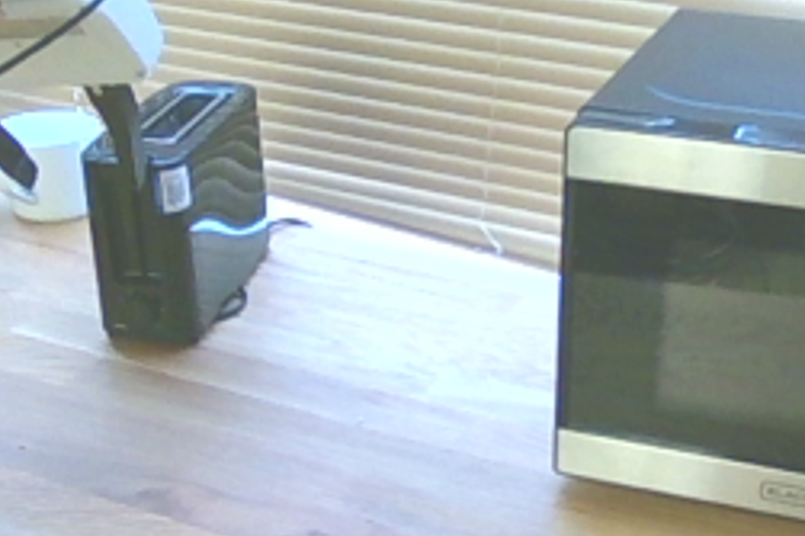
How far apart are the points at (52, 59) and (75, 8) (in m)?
0.050
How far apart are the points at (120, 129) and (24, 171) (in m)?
0.099
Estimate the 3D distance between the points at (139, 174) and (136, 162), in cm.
1.2
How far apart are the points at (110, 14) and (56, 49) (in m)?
0.057
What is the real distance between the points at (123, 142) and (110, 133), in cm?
1.0
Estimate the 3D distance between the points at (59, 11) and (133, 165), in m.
0.130
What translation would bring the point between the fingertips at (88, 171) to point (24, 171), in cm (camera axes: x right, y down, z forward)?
-4.3, 0.1, -0.4
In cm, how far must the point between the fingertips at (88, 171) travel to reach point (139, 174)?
4.9
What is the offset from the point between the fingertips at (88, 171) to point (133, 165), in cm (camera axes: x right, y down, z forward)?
4.0, 0.1, -3.0
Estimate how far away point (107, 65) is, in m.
0.781
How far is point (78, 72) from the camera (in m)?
0.790
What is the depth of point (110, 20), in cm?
74.5
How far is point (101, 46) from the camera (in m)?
0.769
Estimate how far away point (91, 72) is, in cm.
78.8
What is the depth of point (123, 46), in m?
0.762
